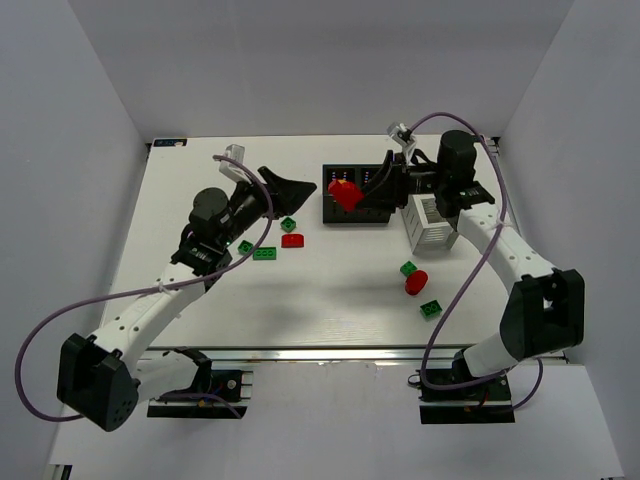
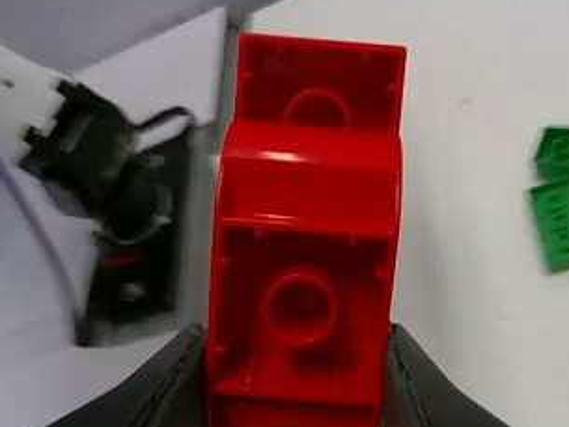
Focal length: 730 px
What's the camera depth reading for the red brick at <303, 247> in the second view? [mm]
The depth is 126 millimetres.
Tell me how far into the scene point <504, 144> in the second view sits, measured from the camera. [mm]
Looks like 537 millimetres.
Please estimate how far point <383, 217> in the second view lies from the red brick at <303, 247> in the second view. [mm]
Estimated: 15 millimetres.
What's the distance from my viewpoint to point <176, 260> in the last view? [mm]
624 millimetres or so.
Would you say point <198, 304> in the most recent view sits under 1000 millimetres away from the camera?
Yes
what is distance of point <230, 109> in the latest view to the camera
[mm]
Approximately 744 millimetres.
